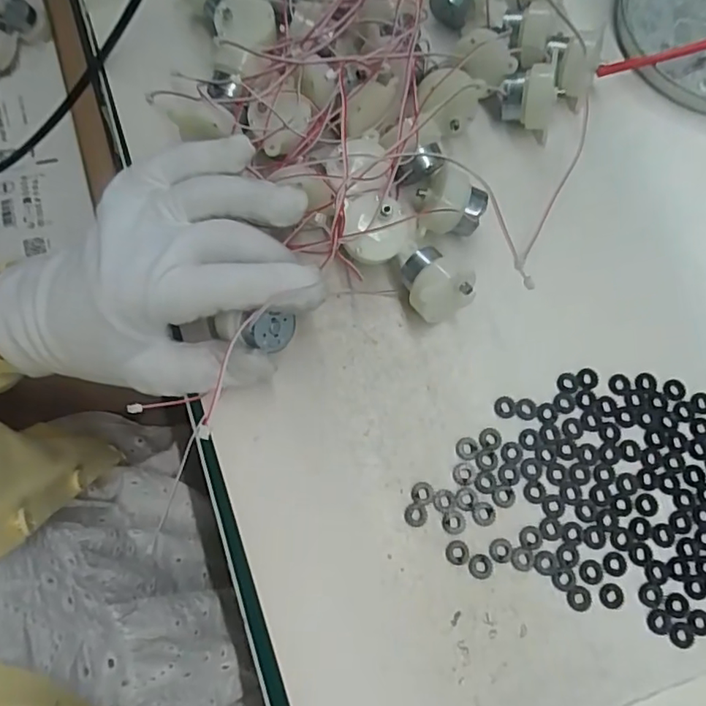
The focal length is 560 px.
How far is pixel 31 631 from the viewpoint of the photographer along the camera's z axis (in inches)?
9.27

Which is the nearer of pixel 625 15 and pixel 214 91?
pixel 214 91

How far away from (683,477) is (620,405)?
4.3 centimetres

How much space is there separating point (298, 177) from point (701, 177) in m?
0.22

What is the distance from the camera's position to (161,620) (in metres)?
0.30

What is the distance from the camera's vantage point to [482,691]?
0.790ft

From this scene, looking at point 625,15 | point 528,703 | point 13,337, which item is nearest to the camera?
point 528,703

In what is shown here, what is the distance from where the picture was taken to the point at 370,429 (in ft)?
0.89

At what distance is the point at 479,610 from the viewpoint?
250 mm

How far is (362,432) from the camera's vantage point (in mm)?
269

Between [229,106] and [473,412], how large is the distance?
197 millimetres

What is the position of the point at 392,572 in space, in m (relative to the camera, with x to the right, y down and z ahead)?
(0.018, 0.099, 0.253)

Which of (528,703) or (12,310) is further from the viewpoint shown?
(12,310)

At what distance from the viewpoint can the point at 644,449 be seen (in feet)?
0.88

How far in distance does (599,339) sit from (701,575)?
0.12m

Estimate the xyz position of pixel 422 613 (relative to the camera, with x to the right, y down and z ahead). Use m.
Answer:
(0.031, 0.116, 0.248)

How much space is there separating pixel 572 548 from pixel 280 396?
15.3cm

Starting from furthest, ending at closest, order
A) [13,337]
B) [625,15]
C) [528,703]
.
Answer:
[625,15], [13,337], [528,703]

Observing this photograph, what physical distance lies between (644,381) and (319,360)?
0.16 meters

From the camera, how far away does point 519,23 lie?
305mm

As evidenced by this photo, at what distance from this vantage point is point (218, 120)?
0.912ft

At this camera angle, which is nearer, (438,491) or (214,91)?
(438,491)

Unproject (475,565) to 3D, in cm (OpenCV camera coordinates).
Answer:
(5.6, 9.7, 25.5)
